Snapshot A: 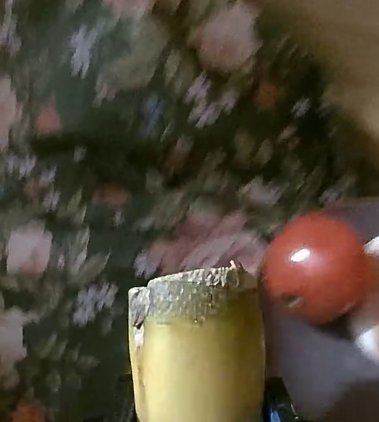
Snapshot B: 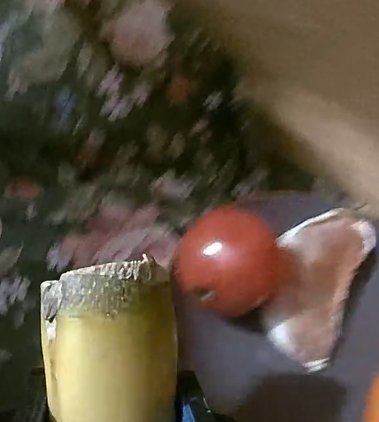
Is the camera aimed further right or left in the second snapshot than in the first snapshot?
right
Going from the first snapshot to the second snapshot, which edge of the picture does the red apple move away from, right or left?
right
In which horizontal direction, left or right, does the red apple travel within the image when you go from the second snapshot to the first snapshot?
right
